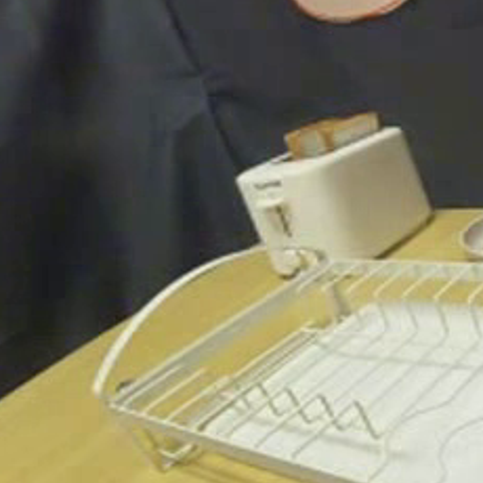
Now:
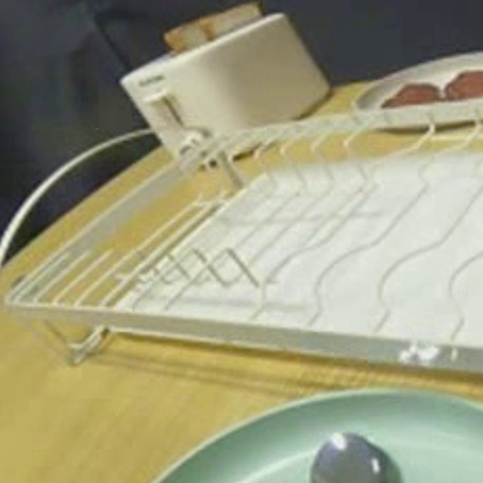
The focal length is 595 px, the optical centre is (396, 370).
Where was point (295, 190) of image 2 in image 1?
[405, 329]
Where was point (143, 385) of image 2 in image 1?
out of view
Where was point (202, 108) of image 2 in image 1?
[314, 222]
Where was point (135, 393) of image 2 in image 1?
out of view
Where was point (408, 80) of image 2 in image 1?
out of view
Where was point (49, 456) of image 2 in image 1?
out of view
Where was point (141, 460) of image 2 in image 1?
out of view
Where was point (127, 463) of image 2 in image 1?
out of view
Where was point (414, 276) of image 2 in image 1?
out of view
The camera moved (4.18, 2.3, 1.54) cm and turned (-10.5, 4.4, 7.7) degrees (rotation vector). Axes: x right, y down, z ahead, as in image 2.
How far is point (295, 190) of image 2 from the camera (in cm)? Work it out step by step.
In image 1: (405, 329)
Lens distortion: too large to triangulate
Depth: about 50.9 cm
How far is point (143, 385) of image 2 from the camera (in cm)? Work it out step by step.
In image 1: out of view, so can't triangulate
Depth: about 38.3 cm
